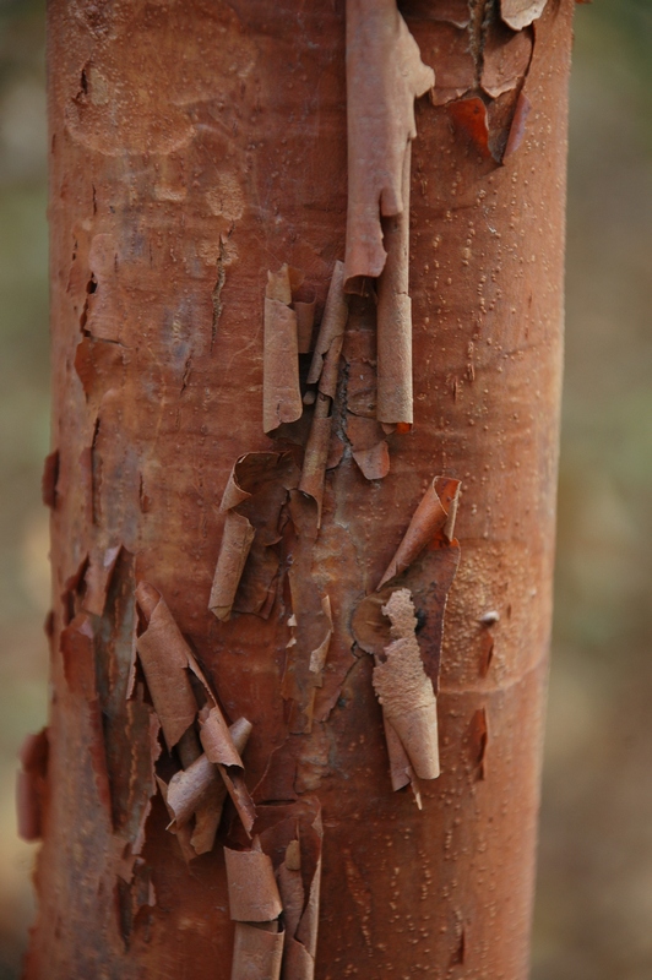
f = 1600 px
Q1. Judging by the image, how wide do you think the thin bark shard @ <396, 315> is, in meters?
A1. Roughly 0.009 meters

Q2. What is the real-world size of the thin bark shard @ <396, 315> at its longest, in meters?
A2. Roughly 0.075 meters

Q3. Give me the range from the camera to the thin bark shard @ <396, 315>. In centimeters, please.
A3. Roughly 42.8 centimeters

